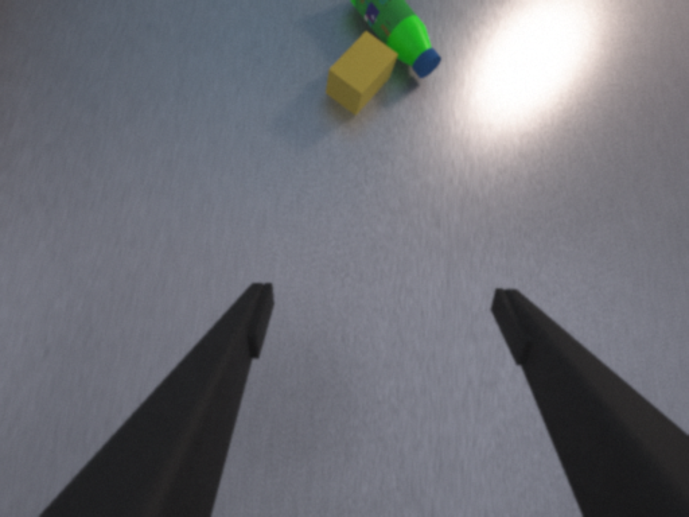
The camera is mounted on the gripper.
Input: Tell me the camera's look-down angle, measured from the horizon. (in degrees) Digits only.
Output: 73
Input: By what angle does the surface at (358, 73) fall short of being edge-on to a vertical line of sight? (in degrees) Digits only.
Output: 90
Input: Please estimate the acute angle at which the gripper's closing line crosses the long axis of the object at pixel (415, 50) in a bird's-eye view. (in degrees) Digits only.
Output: 53
